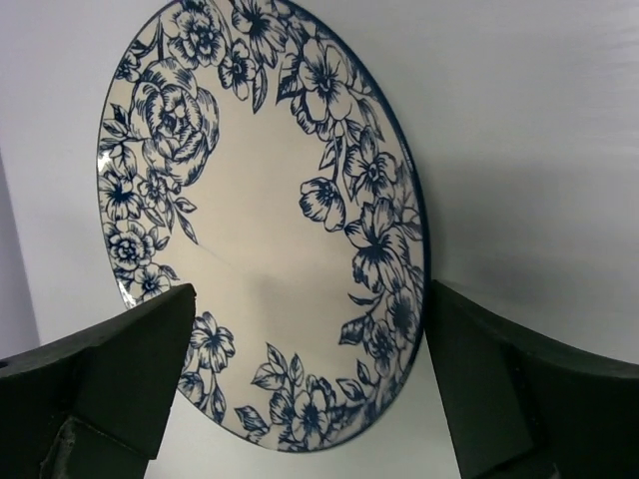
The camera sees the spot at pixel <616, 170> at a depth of 11.0 centimeters.
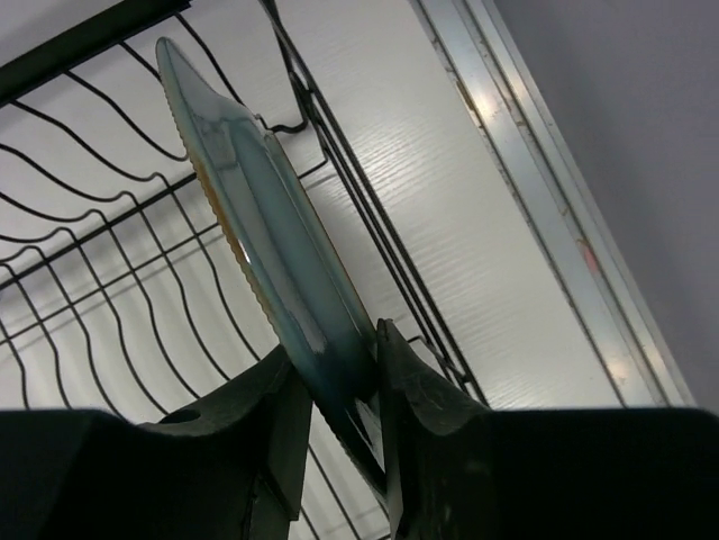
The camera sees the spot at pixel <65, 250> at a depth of 33.7 centimeters.
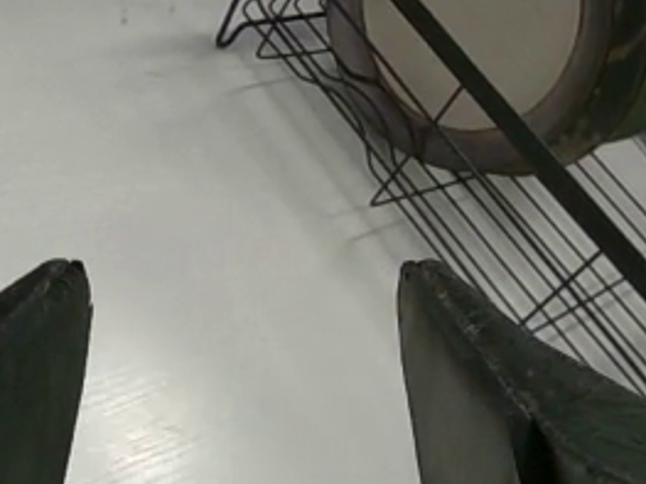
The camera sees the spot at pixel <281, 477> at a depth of 47.4 centimeters.
